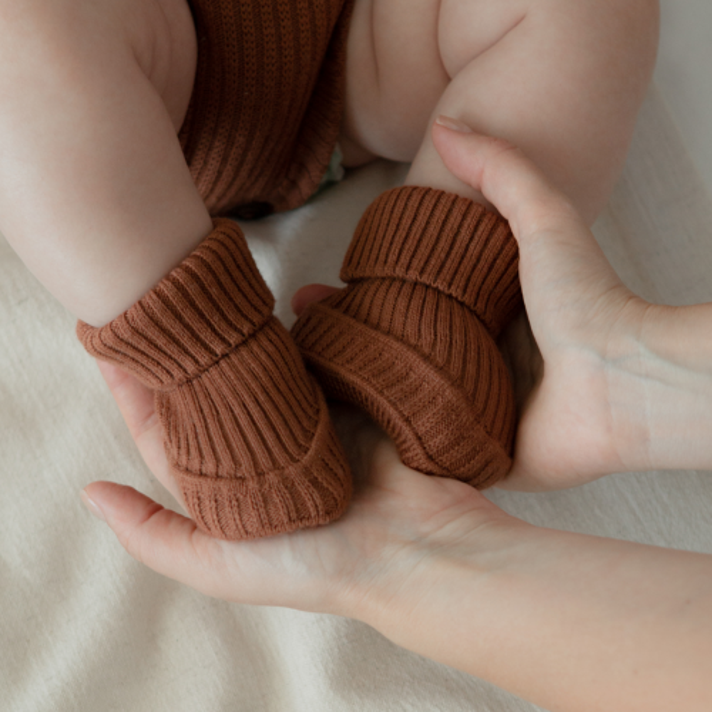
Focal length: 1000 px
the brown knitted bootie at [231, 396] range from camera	34 cm
